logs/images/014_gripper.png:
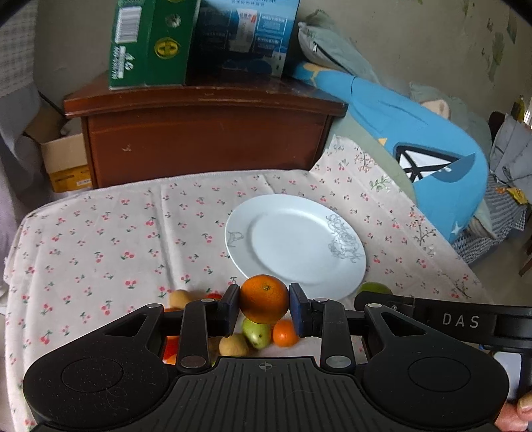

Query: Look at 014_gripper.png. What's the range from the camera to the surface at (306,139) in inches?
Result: 18.4
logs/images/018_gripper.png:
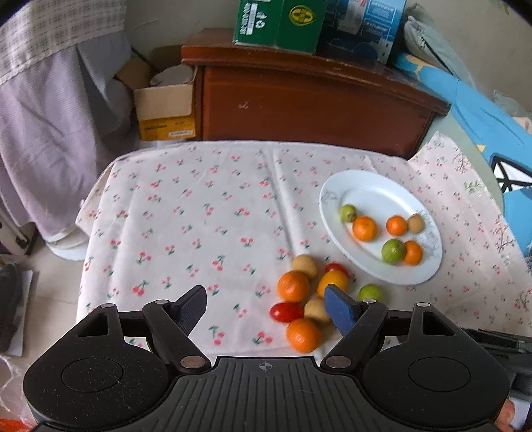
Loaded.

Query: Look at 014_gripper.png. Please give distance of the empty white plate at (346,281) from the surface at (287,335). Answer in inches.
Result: 4.7
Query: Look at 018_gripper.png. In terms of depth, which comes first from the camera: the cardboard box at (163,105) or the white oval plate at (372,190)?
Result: white oval plate
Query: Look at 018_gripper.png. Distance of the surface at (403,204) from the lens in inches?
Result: 14.1
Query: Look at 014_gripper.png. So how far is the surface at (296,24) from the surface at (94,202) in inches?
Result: 22.6
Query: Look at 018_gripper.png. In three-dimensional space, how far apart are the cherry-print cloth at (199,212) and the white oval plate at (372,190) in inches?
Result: 10.4
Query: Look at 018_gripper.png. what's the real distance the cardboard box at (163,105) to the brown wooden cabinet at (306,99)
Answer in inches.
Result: 11.3
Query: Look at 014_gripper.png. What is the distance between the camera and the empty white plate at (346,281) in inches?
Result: 12.1
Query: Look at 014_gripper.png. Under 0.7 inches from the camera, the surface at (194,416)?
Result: Nope.
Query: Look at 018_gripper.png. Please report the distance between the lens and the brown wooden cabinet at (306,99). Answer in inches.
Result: 13.8
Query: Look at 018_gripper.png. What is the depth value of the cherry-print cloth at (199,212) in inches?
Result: 11.6
